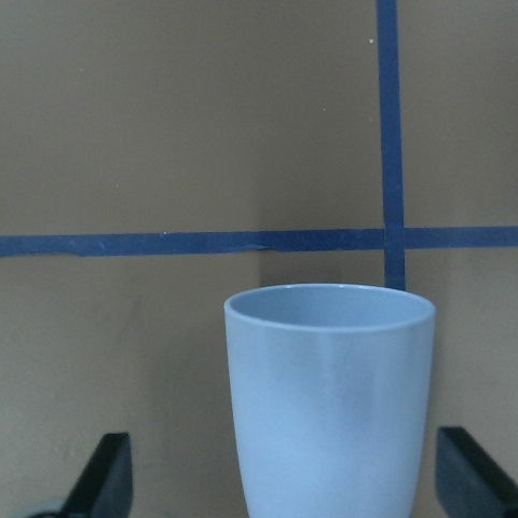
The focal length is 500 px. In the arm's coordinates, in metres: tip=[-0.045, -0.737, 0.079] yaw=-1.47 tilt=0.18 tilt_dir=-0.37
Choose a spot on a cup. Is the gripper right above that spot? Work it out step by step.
Cup: pixel (330, 360)
Going straight down, the gripper lands at: (276, 433)
Offset right in the image ≈ 0.017 m
Offset up in the image ≈ 0.024 m
Image right, in the arm's axes = (cos(yaw), sin(yaw)) = (cos(-1.47), sin(-1.47)) = (0.101, -0.995)
Image up, in the arm's axes = (-sin(yaw), cos(yaw)) = (0.995, 0.101)
Move = offset right · image right + offset up · image up = 0.017 · (0.101, -0.995) + 0.024 · (0.995, 0.101) = (0.026, -0.014) m
New position = tip + move = (-0.045, -0.737) + (0.026, -0.014) = (-0.019, -0.751) m
Distance to move = √(0.026² + (-0.014)²) = 0.030 m
Lined up (within 0.02 m)? 0.030 ≥ 0.02, so no
